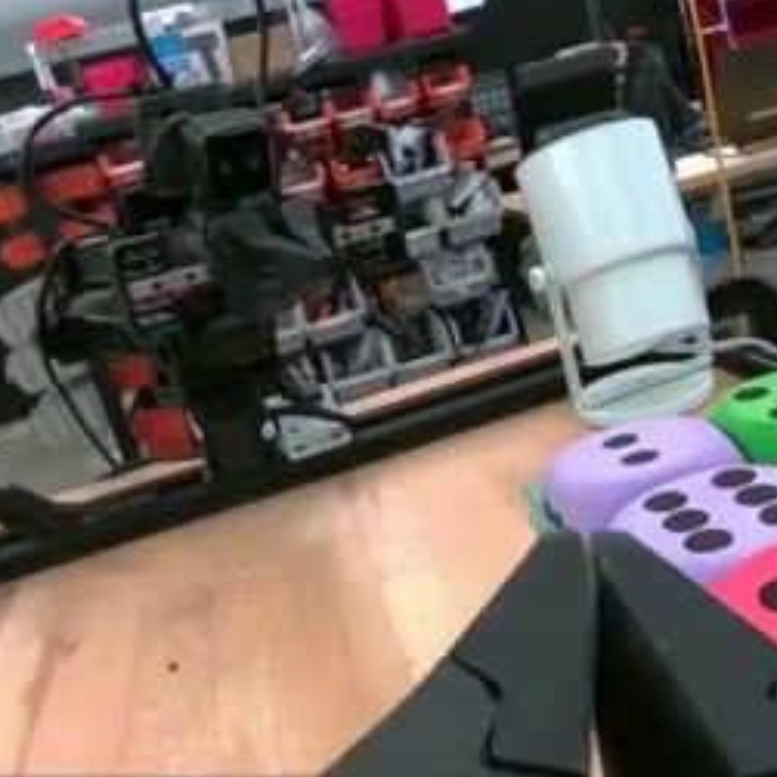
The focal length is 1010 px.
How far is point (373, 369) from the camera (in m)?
2.35
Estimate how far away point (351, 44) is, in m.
2.19
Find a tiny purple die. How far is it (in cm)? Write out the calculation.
Pixel: (642, 453)
Opposite edges: (550, 504), (707, 425)
Size in pixels = sqrt((707 - 550)^2 + (504 - 425)^2) = 176 px
Real size ≈ 7.7 cm
Depth = focal length * real size / size in pixels = 1010 * 7.7 / 176 = 44.2 cm
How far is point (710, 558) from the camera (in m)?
0.34
